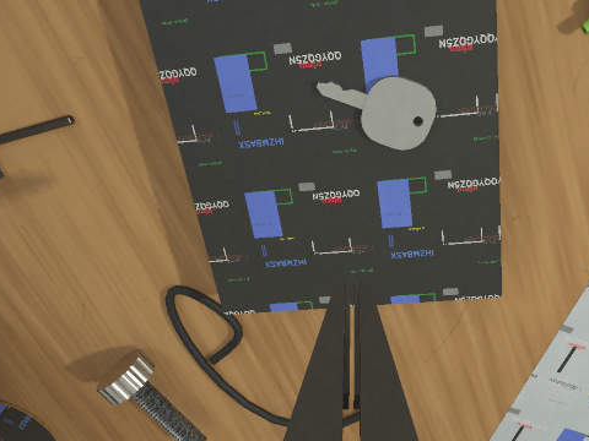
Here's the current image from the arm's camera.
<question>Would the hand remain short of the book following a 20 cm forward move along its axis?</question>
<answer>no</answer>
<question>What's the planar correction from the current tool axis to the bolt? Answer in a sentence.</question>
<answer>Getting the TCP in line with the bolt takes 11.2 cm to the left and 13.8 cm down.</answer>
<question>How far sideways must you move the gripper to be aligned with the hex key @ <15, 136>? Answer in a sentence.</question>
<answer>With respect to the gripper tips, the lateral displacement of the hex key @ <15, 136> is 15.3 cm to the left.</answer>
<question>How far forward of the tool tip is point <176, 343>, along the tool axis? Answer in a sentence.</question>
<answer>The approach depth from the fingertips to point <176, 343> is about 12.0 cm.</answer>
